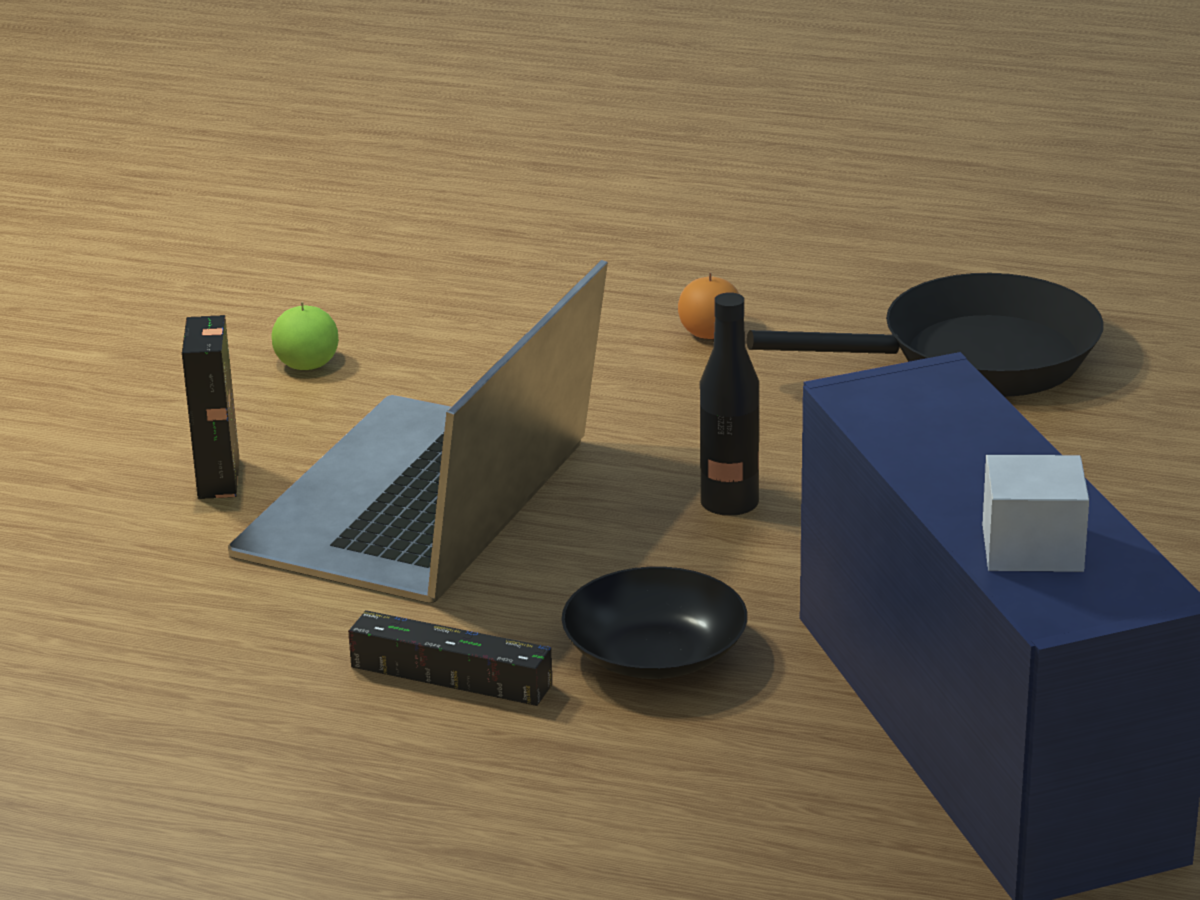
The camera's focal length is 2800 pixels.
- Is the pan seen at 977,322 set back farther from the camera than the bowl seen at 654,621?
- Yes.
- Work out how far the box seen at 1035,513 is from the camera's viewpoint. Reply in plain English.
- It's 2.24 m away.
- how far apart the box seen at 1035,513 and the pan seen at 977,322
Reply in plain English.
- 0.98 m
- How far off is the bowl seen at 654,621 from the spot at 205,700? Reply in plain English.
- Around 0.43 m.
- Of the spot at 1074,699 and the spot at 1013,328, is the latter farther from the camera?
- Yes.
- I'd like the distance from the camera to the spot at 1011,359. Reply in plain English.
- That's 3.12 m.
- what is distance of the spot at 205,700 to the camera
Reply in plain English.
- 2.58 m or so.
- need distance the spot at 1013,328 to the spot at 1074,699
Reply in plain English.
- roughly 1.04 m
